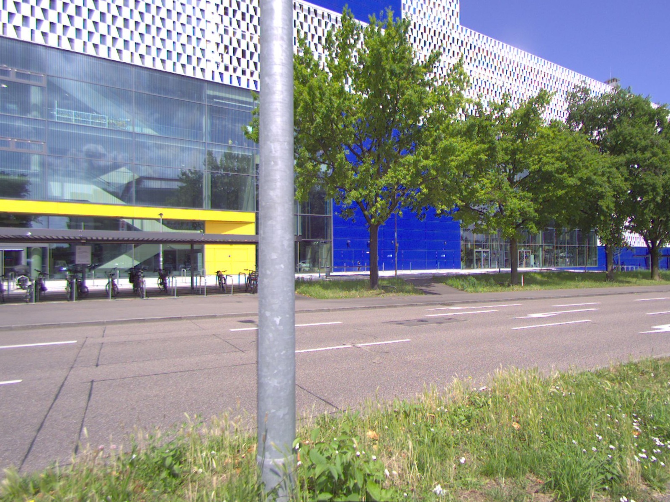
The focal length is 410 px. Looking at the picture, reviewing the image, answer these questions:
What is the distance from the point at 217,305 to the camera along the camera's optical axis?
14.9 metres

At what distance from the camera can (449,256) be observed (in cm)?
4636

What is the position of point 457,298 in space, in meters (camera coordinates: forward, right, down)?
(18.07, 5.48, 2.05)

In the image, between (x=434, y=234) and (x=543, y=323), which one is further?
(x=434, y=234)

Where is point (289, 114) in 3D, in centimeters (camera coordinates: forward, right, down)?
(218, -23, -69)

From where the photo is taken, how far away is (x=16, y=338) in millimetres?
8956

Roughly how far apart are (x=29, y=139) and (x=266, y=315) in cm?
2520

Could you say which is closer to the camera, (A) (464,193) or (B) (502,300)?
(B) (502,300)

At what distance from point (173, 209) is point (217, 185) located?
47.9 feet

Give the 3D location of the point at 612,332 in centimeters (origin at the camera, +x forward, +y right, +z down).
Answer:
(814, 569, 161)

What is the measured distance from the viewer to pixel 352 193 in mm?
18520

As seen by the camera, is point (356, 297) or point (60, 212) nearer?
point (356, 297)

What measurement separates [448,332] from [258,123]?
762cm

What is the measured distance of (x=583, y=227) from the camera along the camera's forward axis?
105ft

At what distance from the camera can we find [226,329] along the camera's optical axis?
32.0 ft

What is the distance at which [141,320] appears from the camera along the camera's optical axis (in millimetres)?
12009

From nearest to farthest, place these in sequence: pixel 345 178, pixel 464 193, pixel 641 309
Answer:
1. pixel 641 309
2. pixel 345 178
3. pixel 464 193

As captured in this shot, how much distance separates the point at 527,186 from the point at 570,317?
59.9 ft

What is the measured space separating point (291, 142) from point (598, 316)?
11936mm

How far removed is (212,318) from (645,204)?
122ft

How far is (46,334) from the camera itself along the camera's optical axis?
31.1ft

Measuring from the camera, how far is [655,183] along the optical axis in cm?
2831

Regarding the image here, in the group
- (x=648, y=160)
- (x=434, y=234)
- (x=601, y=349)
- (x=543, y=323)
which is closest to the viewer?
(x=601, y=349)
